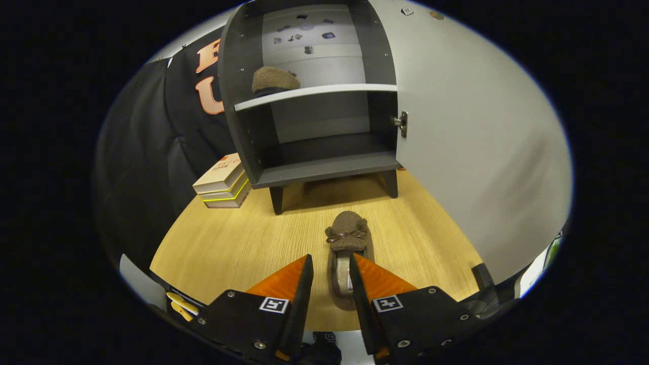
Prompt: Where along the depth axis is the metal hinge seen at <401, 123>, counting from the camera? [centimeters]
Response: around 28.5 centimeters

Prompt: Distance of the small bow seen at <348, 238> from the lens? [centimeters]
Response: around 25.7 centimeters

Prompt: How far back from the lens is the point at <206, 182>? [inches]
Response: around 16.4 inches

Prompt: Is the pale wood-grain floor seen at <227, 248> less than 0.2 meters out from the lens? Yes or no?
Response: no

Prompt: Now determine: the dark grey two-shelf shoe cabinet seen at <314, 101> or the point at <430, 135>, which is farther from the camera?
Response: the dark grey two-shelf shoe cabinet seen at <314, 101>

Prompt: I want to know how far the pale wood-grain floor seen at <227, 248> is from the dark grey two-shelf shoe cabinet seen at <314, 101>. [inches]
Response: around 22.2 inches

